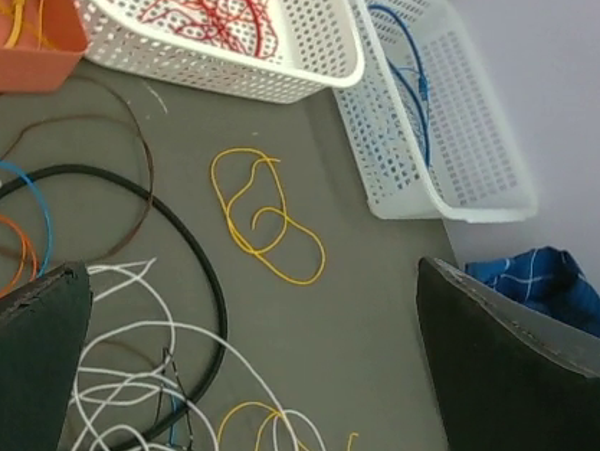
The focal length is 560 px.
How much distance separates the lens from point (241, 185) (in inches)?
21.79

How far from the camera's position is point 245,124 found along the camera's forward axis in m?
0.589

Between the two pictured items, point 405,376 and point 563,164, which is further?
point 563,164

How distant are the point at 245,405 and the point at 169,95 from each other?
0.291 m

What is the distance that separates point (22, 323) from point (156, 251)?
361mm

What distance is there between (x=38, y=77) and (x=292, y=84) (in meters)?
0.251

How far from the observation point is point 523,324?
4.00 inches

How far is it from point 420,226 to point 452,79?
0.238 m

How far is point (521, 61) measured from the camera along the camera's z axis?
78.5 centimetres

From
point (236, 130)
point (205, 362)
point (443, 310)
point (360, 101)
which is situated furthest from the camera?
point (360, 101)

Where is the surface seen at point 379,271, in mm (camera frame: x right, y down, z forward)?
(89, 52, 656)

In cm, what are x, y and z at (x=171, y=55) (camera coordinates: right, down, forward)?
(-10.9, -14.5, 46.6)

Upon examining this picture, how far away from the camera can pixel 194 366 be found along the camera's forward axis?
1.459ft

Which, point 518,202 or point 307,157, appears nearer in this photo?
point 307,157

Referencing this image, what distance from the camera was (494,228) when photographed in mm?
801

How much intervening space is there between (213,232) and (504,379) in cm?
42.2

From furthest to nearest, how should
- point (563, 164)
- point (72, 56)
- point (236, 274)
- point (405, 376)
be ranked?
point (563, 164) → point (405, 376) → point (236, 274) → point (72, 56)

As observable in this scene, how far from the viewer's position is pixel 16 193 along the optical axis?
0.391 meters

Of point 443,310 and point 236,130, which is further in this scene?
point 236,130

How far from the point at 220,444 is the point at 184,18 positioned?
0.415m

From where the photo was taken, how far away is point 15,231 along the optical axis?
14.98 inches

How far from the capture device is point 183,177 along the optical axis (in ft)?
1.659

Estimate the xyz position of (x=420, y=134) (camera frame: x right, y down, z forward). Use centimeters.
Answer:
(17.3, -13.2, 82.9)
